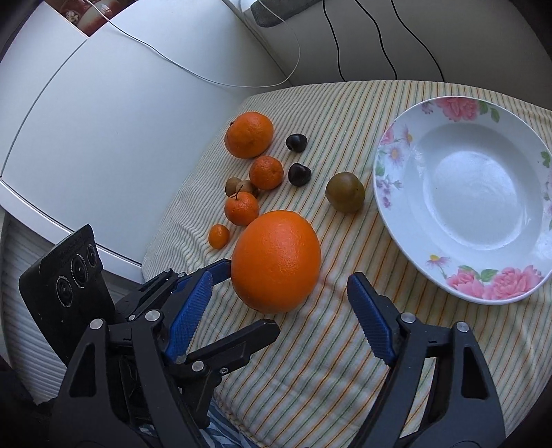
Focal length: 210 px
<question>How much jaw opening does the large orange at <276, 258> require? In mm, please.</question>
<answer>59 mm.</answer>
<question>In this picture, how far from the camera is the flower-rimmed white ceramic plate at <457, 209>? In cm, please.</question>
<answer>11.5 cm.</answer>
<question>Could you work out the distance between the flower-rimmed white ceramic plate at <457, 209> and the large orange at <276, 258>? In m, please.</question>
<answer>0.137 m.</answer>
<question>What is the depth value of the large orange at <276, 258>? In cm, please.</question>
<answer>12.4 cm.</answer>
